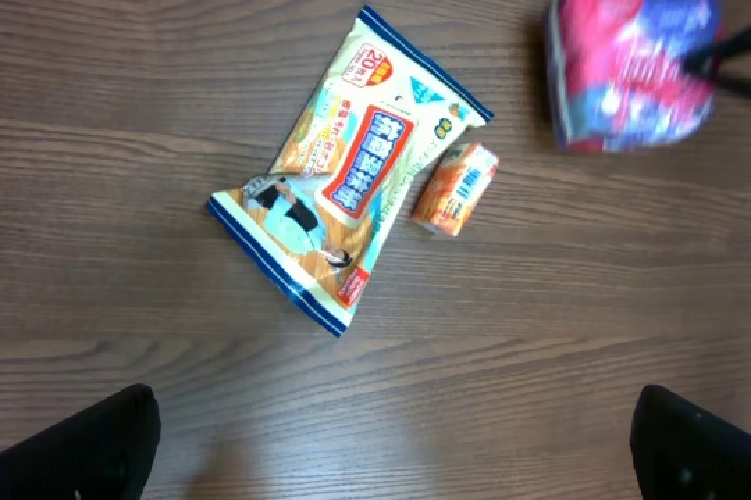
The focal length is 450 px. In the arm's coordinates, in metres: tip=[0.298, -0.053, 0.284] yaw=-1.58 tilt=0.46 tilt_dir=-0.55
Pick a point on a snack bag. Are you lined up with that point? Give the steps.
Snack bag: at (390, 111)
Going straight down, the gripper lands at: (301, 276)
Gap right in the picture: about 0.070 m
Gap up in the picture: about 0.128 m
Picture right, in the arm's axes = (cos(yaw), sin(yaw)) = (cos(-1.58), sin(-1.58)) = (-0.009, -1.000)
Picture up, in the arm's axes = (-sin(yaw), cos(yaw)) = (1.000, -0.009)
Move = gap right * picture right + gap up * picture up = 0.070 * (-0.009, -1.000) + 0.128 * (1.000, -0.009) = (0.127, -0.071) m
New position = tip + move = (0.298, -0.053) + (0.127, -0.071) = (0.425, -0.124) m
Distance to move = sqrt(0.127^2 + (-0.071)^2) = 0.145 m
Lined up (within 0.02 m)? 0.145 >= 0.02, so no
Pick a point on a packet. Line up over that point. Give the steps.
Packet: at (630, 103)
Going straight down, the gripper lands at: (301, 276)
Gap right in the picture: about 0.254 m
Gap up in the picture: about 0.137 m
Picture right, in the arm's axes = (cos(yaw), sin(yaw)) = (cos(-1.58), sin(-1.58)) = (-0.009, -1.000)
Picture up, in the arm's axes = (-sin(yaw), cos(yaw)) = (1.000, -0.009)
Move = gap right * picture right + gap up * picture up = 0.254 * (-0.009, -1.000) + 0.137 * (1.000, -0.009) = (0.135, -0.255) m
New position = tip + move = (0.298, -0.053) + (0.135, -0.255) = (0.433, -0.308) m
Distance to move = sqrt(0.135^2 + (-0.255)^2) = 0.289 m
Lined up before the move (within 0.02 m)? 0.289 >= 0.02, so no
